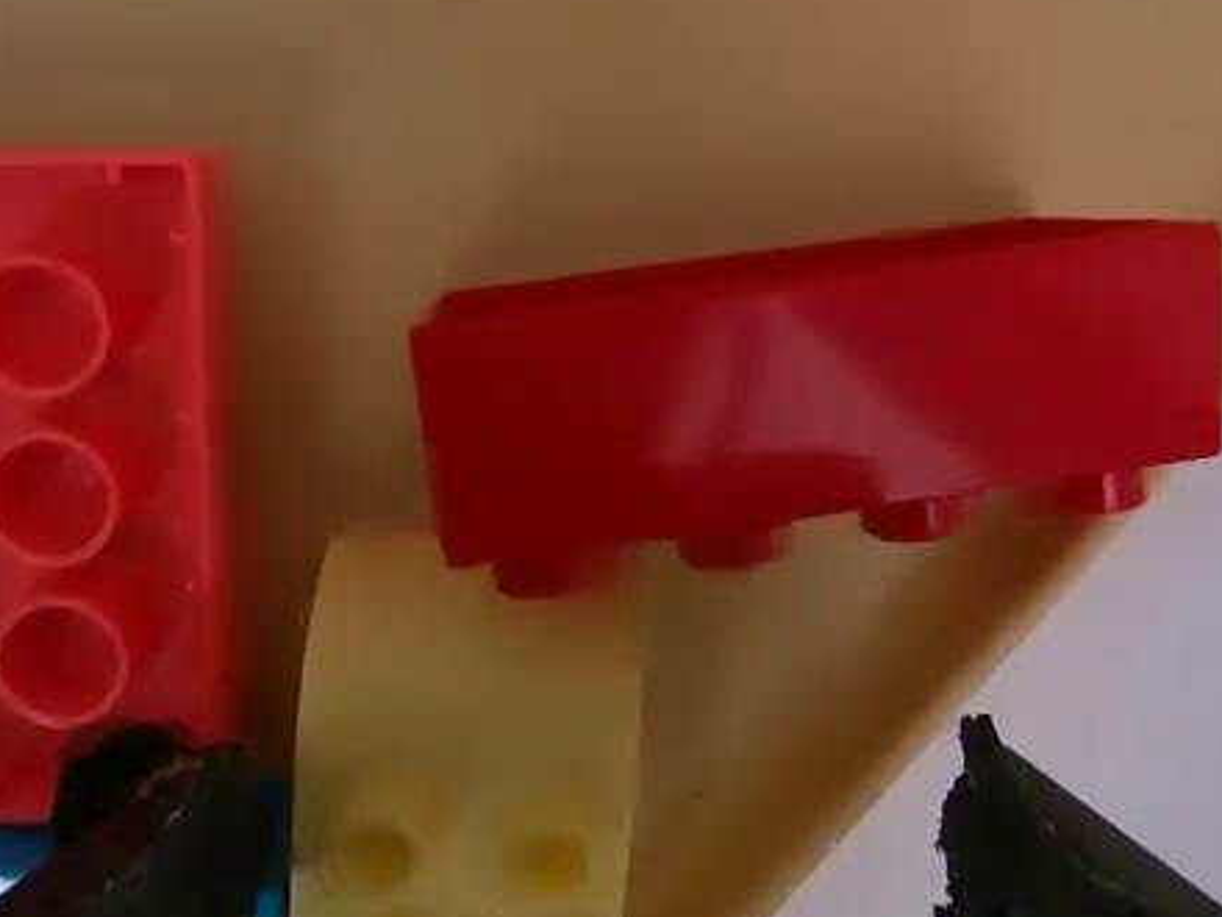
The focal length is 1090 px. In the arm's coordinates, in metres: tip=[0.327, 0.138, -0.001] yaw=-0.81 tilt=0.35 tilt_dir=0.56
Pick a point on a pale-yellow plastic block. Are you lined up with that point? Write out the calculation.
Pale-yellow plastic block: pixel (467, 748)
Going straight down, the gripper lands at: (594, 782)
Gap right in the image ≈ -0.012 m
Gap up in the image ≈ 0.003 m
Image right, in the arm's axes = (cos(yaw), sin(yaw)) = (cos(-0.81), sin(-0.81)) = (0.689, -0.724)
Image up, in the arm's axes = (-sin(yaw), cos(yaw)) = (0.724, 0.689)
Move = gap right × image right + gap up × image up = -0.012 × (0.689, -0.724) + 0.003 × (0.724, 0.689) = (-0.006, 0.011) m
Target = tip + move = (0.327, 0.138) + (-0.006, 0.011) = (0.321, 0.149) m
Distance to move = √((-0.006)² + 0.011²) = 0.013 m
Lined up (within 0.02 m)? 0.013 < 0.02, so yes
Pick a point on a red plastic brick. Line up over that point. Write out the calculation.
Red plastic brick: pixel (831, 379)
Going straight down, the gripper lands at: (594, 782)
Gap right in the image ≈ 0.018 m
Gap up in the image ≈ 0.038 m
Image right, in the arm's axes = (cos(yaw), sin(yaw)) = (cos(-0.81), sin(-0.81)) = (0.689, -0.724)
Image up, in the arm's axes = (-sin(yaw), cos(yaw)) = (0.724, 0.689)
Move = gap right × image right + gap up × image up = 0.018 × (0.689, -0.724) + 0.038 × (0.724, 0.689) = (0.040, 0.013) m
Target = tip + move = (0.327, 0.138) + (0.040, 0.013) = (0.367, 0.151) m
Distance to move = √(0.040² + 0.013²) = 0.042 m
Lined up to begin with (within 0.02 m)? 0.042 ≥ 0.02, so no
